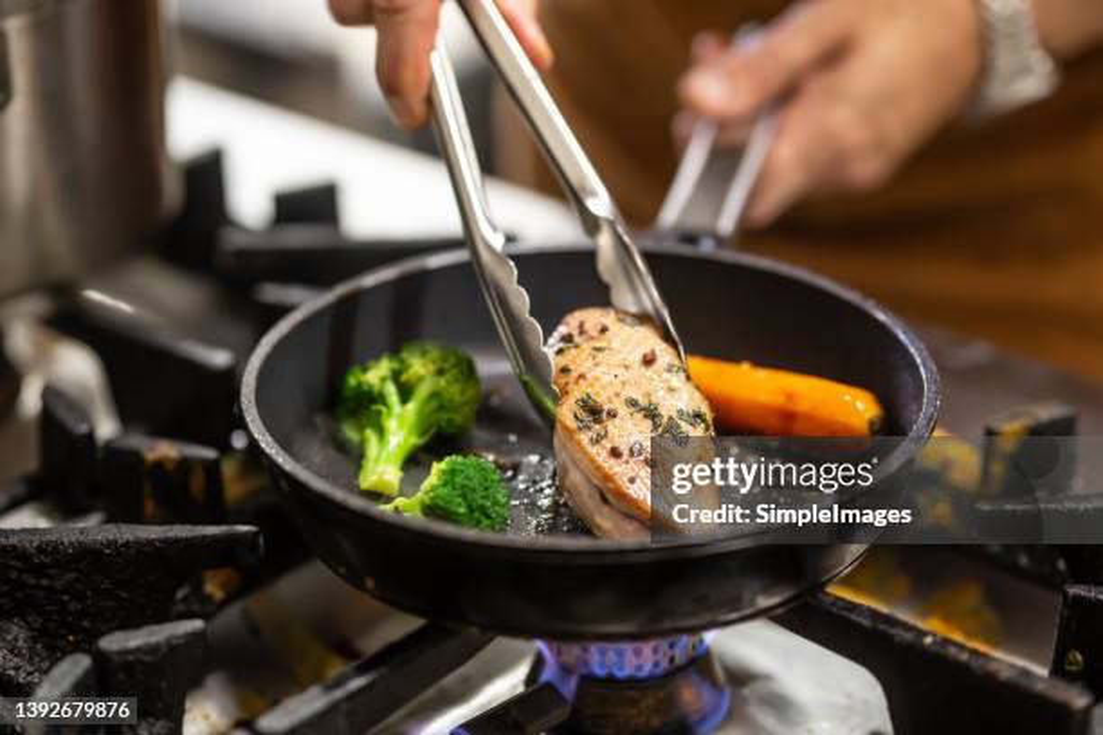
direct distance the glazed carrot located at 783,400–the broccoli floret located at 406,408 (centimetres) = 13.6
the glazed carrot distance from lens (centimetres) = 70.6
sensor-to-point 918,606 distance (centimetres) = 71.9
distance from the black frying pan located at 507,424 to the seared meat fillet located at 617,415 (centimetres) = 9.6
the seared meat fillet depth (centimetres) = 64.9
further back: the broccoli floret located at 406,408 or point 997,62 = point 997,62
